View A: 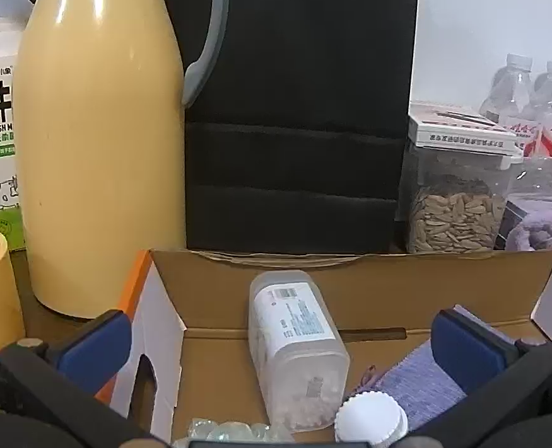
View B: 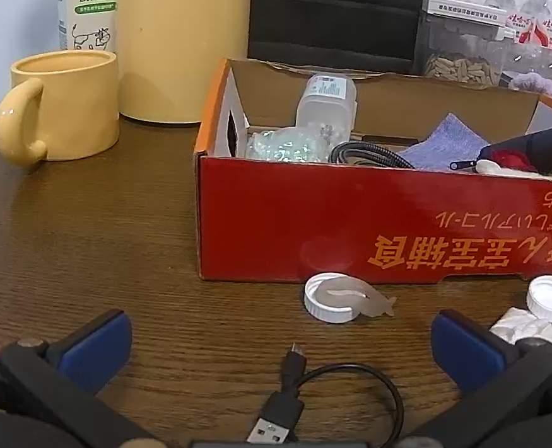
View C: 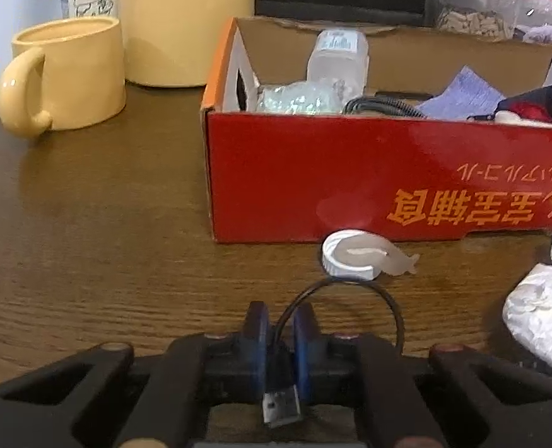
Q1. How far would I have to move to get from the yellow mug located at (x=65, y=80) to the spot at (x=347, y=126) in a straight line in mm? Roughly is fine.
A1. 241 mm

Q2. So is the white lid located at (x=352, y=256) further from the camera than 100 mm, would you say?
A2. yep

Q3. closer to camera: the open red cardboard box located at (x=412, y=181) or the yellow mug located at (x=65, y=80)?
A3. the open red cardboard box

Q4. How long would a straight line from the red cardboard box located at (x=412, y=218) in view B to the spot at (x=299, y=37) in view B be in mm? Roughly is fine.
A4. 386 mm

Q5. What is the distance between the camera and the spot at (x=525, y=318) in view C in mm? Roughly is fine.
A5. 162 mm

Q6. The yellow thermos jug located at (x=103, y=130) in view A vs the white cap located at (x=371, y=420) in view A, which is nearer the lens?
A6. the white cap

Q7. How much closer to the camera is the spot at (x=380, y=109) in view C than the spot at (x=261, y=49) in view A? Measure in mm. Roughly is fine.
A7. 109 mm

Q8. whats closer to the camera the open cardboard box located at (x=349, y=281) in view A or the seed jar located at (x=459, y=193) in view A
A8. the open cardboard box

